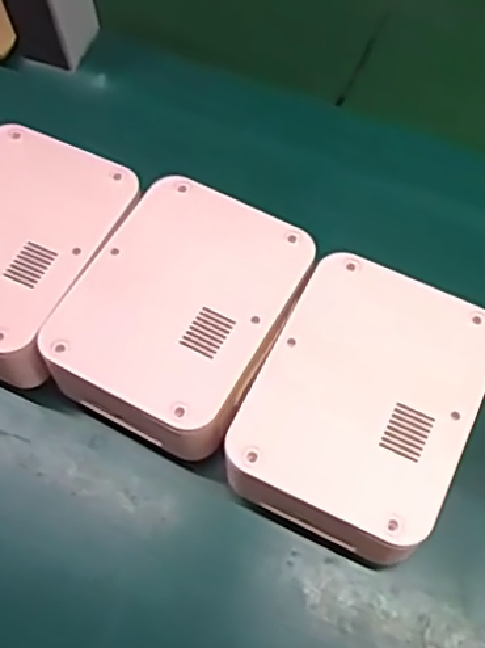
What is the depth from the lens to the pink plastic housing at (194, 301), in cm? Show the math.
Edge pixels: (227, 195), (111, 420)
Physical size across the view ≈ 13.5 cm
Size in pixels = √((227 − 111)² + (420 − 195)²) = 253 px
Focal length ≈ 760 px
Depth = focal length × physical size ÷ size in pixels = 760 × 13.5 ÷ 253 = 40.6 cm
